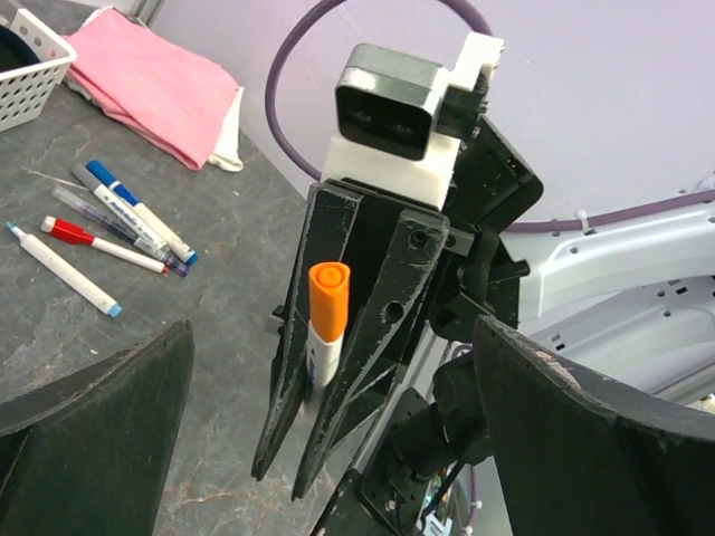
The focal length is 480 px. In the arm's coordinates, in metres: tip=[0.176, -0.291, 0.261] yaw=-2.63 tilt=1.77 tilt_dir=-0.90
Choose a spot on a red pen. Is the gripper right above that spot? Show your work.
Red pen: at (59, 228)
Going straight down, the gripper lands: below the picture
Error right in the picture ~ -0.116 m
Error up in the picture ~ 0.241 m
Picture right, in the arm's axes = (cos(yaw), sin(yaw)) = (cos(-2.63), sin(-2.63)) = (-0.872, -0.490)
Picture up, in the arm's axes = (-sin(yaw), cos(yaw)) = (0.490, -0.872)
Move = error right * picture right + error up * picture up = -0.116 * (-0.872, -0.490) + 0.241 * (0.490, -0.872) = (0.219, -0.153) m
Target = tip + move = (0.176, -0.291) + (0.219, -0.153) = (0.395, -0.444) m
Length of the move = sqrt(0.219**2 + (-0.153)**2) = 0.267 m
Lined up (within 0.02 m)? 0.267 >= 0.02, so no
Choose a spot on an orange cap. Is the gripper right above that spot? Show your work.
Orange cap: at (329, 274)
Going straight down, the gripper lands: below the picture
Error right in the picture ~ -0.010 m
Error up in the picture ~ 0.009 m
Picture right, in the arm's axes = (cos(yaw), sin(yaw)) = (cos(-2.63), sin(-2.63)) = (-0.872, -0.490)
Picture up, in the arm's axes = (-sin(yaw), cos(yaw)) = (0.490, -0.872)
Move = error right * picture right + error up * picture up = -0.010 * (-0.872, -0.490) + 0.009 * (0.490, -0.872) = (0.013, -0.003) m
Target = tip + move = (0.176, -0.291) + (0.013, -0.003) = (0.189, -0.294) m
Length of the move = sqrt(0.013**2 + (-0.003)**2) = 0.013 m
Lined up (within 0.02 m)? 0.013 < 0.02, so yes
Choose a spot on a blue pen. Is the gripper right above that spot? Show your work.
Blue pen: at (98, 170)
Going straight down, the gripper lands: below the picture
Error right in the picture ~ -0.123 m
Error up in the picture ~ 0.339 m
Picture right, in the arm's axes = (cos(yaw), sin(yaw)) = (cos(-2.63), sin(-2.63)) = (-0.872, -0.490)
Picture up, in the arm's axes = (-sin(yaw), cos(yaw)) = (0.490, -0.872)
Move = error right * picture right + error up * picture up = -0.123 * (-0.872, -0.490) + 0.339 * (0.490, -0.872) = (0.273, -0.235) m
Target = tip + move = (0.176, -0.291) + (0.273, -0.235) = (0.449, -0.526) m
Length of the move = sqrt(0.273**2 + (-0.235)**2) = 0.360 m
Lined up (within 0.02 m)? 0.360 >= 0.02, so no
